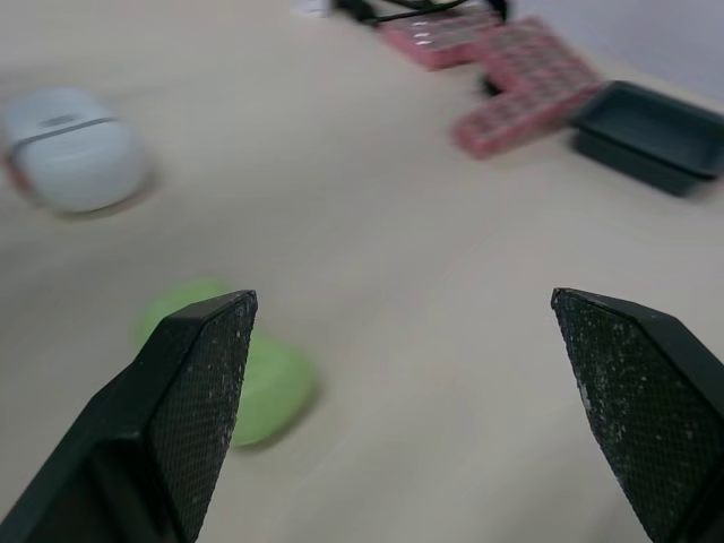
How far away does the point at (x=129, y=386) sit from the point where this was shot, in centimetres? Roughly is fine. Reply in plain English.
Relative to the camera, the point at (x=129, y=386) sits at a depth of 6cm.
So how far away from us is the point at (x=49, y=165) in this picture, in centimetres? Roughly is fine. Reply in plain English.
Seen from the camera, the point at (x=49, y=165) lies at a depth of 26cm.
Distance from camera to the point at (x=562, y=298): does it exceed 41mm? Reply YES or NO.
YES
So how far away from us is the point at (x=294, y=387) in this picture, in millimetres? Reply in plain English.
The camera is separated from the point at (x=294, y=387) by 194mm.
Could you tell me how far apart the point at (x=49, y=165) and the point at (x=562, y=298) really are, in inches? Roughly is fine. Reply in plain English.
The actual distance between the point at (x=49, y=165) and the point at (x=562, y=298) is close to 12in.
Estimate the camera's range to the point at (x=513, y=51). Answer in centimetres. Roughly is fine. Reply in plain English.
The distance between the lens and the point at (x=513, y=51) is 42cm.
